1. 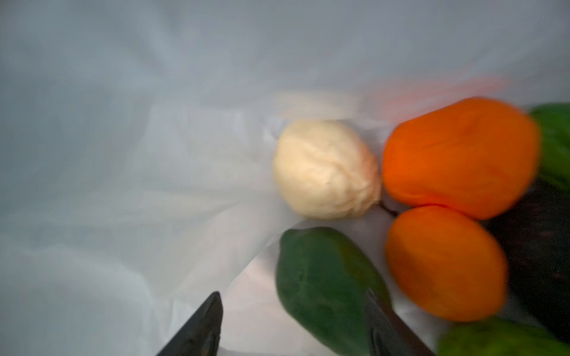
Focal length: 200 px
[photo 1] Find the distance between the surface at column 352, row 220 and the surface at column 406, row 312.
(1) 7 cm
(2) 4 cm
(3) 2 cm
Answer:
(1) 7 cm
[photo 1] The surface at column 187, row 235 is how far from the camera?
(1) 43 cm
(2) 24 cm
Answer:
(2) 24 cm
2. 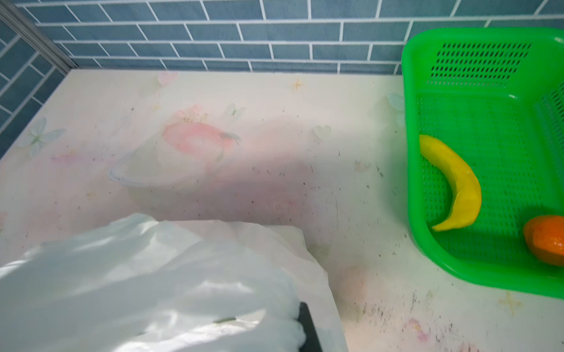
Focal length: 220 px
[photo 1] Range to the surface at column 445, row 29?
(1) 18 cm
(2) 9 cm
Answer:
(1) 18 cm
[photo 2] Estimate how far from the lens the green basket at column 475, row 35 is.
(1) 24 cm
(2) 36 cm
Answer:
(2) 36 cm
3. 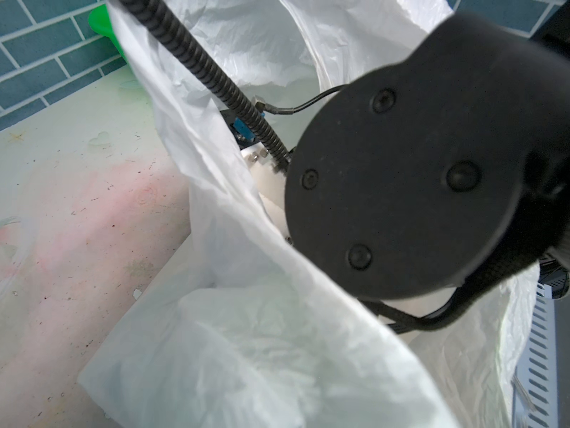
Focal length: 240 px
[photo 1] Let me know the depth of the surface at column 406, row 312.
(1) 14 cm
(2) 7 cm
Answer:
(1) 14 cm
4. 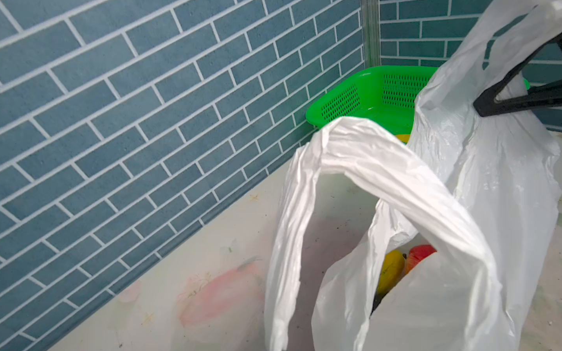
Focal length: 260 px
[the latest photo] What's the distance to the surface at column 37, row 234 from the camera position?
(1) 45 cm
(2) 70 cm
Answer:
(1) 45 cm
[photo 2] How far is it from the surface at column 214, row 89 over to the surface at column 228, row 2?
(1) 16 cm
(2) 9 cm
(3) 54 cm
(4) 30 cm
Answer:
(1) 16 cm
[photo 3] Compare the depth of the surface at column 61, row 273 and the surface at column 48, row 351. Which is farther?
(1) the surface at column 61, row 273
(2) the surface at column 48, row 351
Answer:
(1) the surface at column 61, row 273
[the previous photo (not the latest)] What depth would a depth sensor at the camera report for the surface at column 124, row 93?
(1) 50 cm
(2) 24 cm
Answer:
(1) 50 cm
